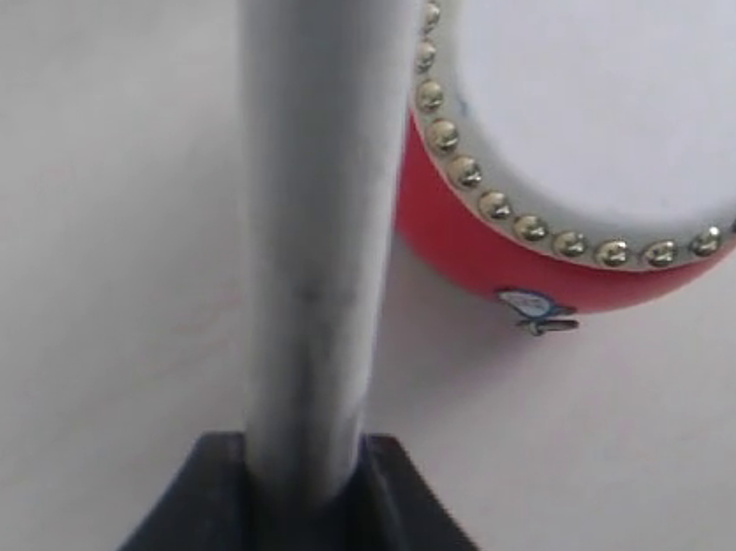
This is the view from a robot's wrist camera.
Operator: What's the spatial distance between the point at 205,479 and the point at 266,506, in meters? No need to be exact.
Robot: ~0.01 meters
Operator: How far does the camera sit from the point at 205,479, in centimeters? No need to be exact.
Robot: I'd say 10 centimeters.
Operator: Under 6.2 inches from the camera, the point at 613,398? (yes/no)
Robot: No
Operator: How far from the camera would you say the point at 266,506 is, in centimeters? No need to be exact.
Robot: That's 11 centimeters.
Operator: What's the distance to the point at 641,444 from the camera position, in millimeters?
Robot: Roughly 344 millimeters from the viewpoint.
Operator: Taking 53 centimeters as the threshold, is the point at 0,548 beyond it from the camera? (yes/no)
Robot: No
